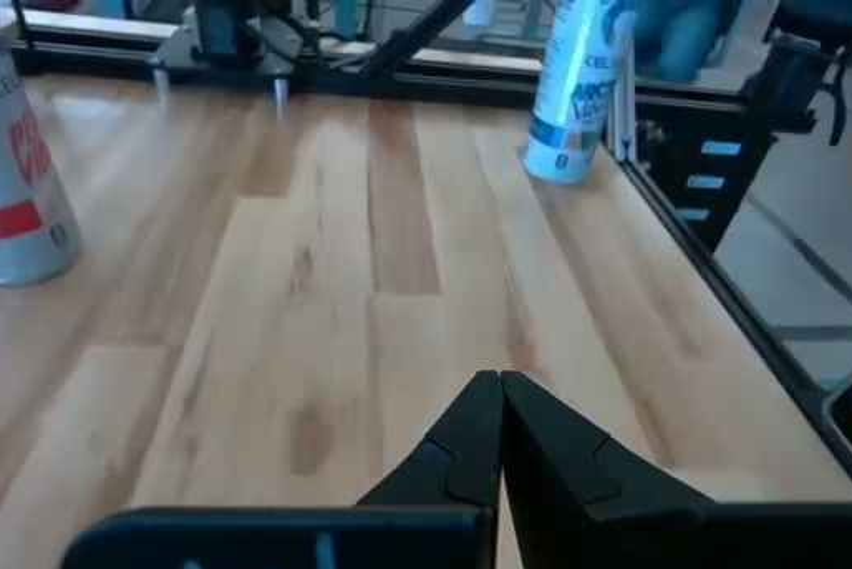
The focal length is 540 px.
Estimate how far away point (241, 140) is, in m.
0.438
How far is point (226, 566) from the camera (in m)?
0.036
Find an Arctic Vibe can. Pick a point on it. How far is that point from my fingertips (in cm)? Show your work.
Where the fingertips would meet: at (502, 397), depth ≈ 11.0 cm
Arctic Vibe can: at (587, 43), depth ≈ 37.5 cm
Forward = object depth - fingertip depth = 37.5 - 11.0 = 26.5 cm
Right of the fingertips ≈ 8.4 cm
Down from the fingertips ≈ -20.1 cm
Total distance = √(forward² + right² + down²) = √(26.5² + 8.4² + (-20.1)²) = 34.3 cm
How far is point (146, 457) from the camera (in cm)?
21.6
